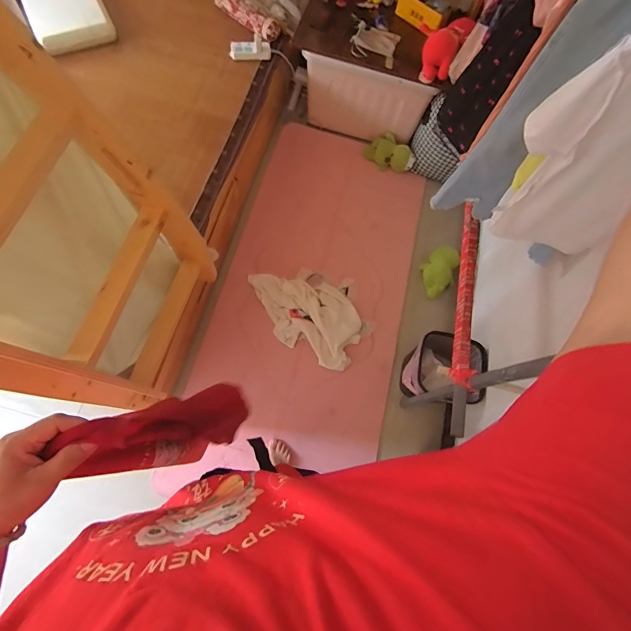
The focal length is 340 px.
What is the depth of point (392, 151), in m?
1.644
